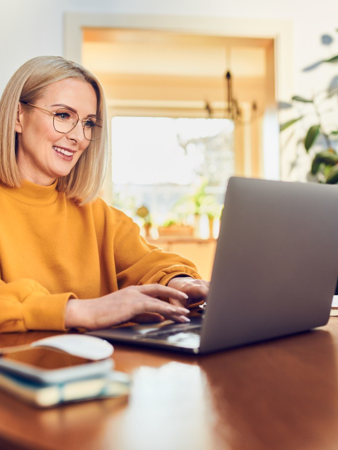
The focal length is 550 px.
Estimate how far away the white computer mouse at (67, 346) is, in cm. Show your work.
Edges: (38, 340), (110, 356)
Actual size: about 8.5 cm
Size in pixels = sqrt((110 - 38)^2 + (356 - 340)^2) = 74 px
Distance = focal length * actual size / size in pixels = 550 * 8.5 / 74 = 63.2 cm
